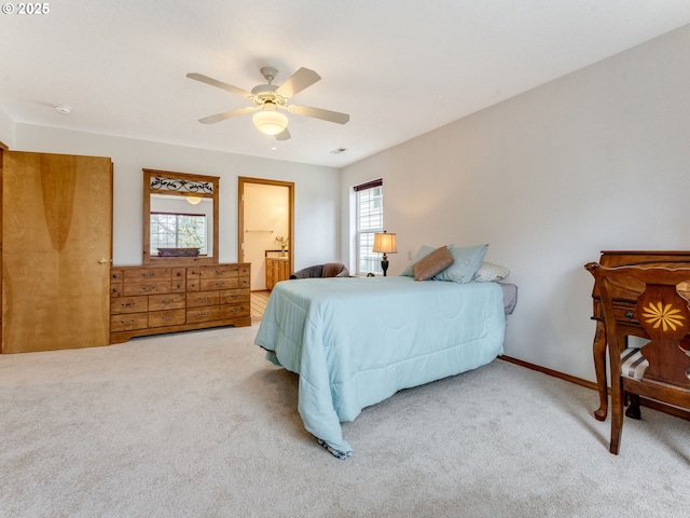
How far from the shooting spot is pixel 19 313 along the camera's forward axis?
10.8 ft

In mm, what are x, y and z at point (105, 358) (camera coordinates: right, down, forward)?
(-2366, 984, 3111)

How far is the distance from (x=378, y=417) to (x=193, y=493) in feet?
3.60

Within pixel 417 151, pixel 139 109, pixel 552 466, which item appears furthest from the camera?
pixel 417 151

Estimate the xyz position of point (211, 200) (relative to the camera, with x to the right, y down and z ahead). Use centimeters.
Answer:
(-193, -85, 457)

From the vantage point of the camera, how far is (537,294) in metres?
2.84

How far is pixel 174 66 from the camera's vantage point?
97.7 inches

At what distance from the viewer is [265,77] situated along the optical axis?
2.54 m

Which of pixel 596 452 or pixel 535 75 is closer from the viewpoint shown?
pixel 596 452

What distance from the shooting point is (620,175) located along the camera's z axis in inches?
91.2

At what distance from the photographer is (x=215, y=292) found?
13.8 feet

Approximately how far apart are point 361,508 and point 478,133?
3373 mm

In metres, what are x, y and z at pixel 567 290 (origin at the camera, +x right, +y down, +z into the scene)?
(1.85, 0.26, 2.62)

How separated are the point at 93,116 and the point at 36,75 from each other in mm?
839

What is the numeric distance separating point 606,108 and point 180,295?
15.2ft

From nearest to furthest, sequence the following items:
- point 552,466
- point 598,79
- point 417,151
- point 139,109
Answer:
point 552,466
point 598,79
point 139,109
point 417,151

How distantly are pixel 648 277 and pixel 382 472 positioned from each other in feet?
4.92

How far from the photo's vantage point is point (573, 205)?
2.58 meters

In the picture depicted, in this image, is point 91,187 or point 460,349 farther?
point 91,187

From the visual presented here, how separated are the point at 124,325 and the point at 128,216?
1426mm

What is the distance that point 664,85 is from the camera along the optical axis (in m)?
2.12

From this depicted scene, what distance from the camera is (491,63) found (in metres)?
2.44

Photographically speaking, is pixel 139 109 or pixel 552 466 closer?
pixel 552 466
